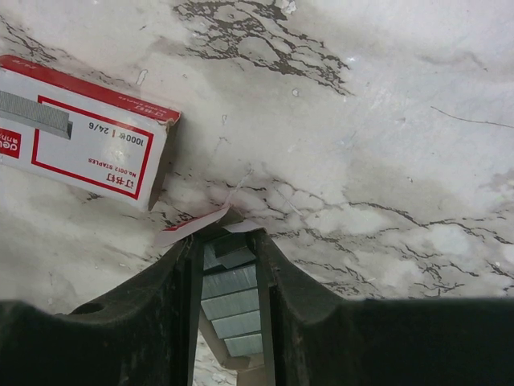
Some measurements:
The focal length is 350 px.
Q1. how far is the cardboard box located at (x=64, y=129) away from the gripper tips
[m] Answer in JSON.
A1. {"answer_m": 0.076}

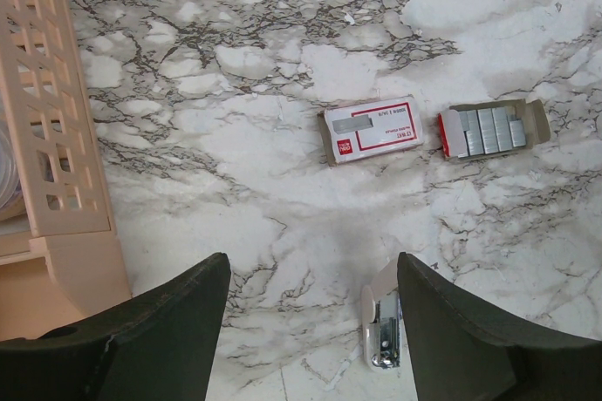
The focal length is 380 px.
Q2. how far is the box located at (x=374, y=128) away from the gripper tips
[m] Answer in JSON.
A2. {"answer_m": 0.143}

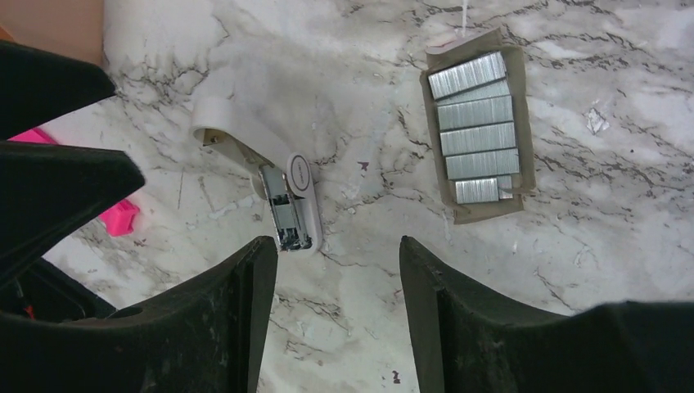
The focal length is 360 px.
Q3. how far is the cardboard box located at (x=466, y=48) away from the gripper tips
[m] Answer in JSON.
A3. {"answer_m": 0.114}

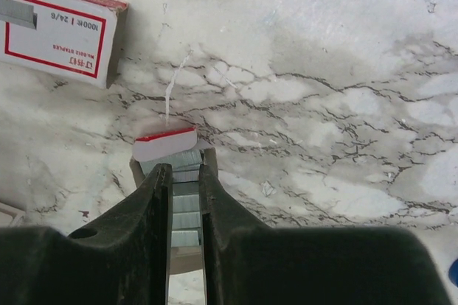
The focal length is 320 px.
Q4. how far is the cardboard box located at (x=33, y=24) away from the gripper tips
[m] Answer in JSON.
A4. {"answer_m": 0.093}

